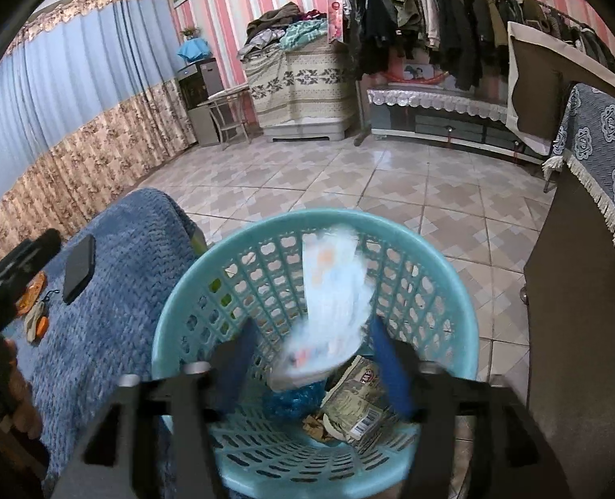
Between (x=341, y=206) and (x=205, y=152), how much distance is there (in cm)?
194.3

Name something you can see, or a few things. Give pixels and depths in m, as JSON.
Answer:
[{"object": "teal basket", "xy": [444, 269], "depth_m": 0.173}, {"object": "printed packet", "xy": [351, 413], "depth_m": 0.217}, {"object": "white-and-blue wrapper", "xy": [332, 300], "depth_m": 0.139}]

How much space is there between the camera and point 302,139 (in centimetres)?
196.0

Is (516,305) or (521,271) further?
(521,271)

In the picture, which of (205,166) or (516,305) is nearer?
(516,305)

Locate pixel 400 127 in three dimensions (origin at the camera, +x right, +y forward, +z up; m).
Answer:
(0.673, 1.571, 0.905)

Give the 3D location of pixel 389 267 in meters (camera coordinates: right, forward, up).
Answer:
(0.083, 0.242, -0.018)

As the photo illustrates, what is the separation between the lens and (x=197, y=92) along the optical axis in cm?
213.0

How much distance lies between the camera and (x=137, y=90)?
1764mm

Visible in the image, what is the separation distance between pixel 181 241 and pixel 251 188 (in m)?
1.12

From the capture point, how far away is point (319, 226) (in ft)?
0.84

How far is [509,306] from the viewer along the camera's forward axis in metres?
0.60

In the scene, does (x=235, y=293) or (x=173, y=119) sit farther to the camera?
(x=173, y=119)

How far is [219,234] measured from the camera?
115.9 centimetres

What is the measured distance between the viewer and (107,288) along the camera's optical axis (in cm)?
23.7

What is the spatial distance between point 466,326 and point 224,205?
1.40 meters

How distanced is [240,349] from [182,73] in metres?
3.07

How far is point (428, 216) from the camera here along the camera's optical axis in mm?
983
